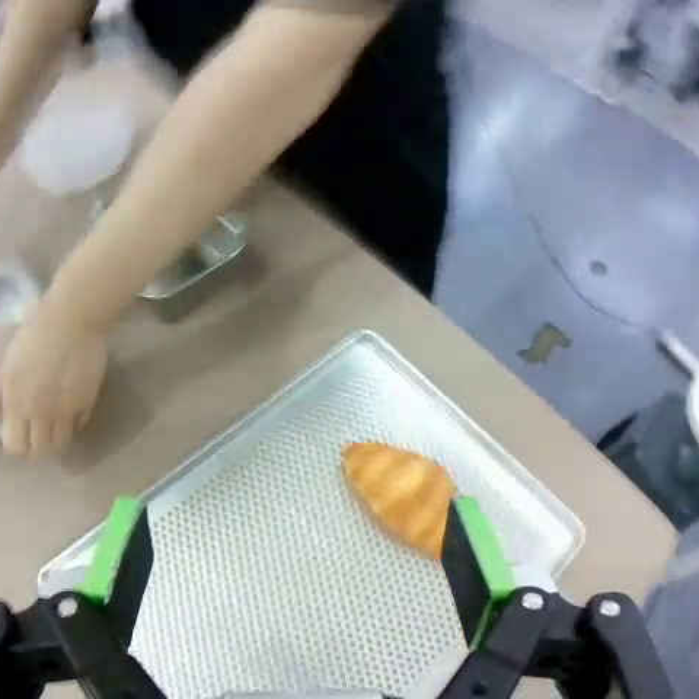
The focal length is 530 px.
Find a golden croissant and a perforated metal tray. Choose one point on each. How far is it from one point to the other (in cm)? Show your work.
Golden croissant: pixel (405, 488), depth ≈ 40.9 cm
Perforated metal tray: pixel (280, 590), depth ≈ 41.4 cm
Difference across the image ≈ 13.6 cm
Depth difference = 41.4 - 40.9 = 0.5 cm
Distance = √(difference across the image² + depth difference²) = √(13.6² + 0.5²) = 13.6 cm
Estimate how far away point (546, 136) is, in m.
2.205
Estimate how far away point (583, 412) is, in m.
1.457
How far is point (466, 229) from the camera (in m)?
1.848
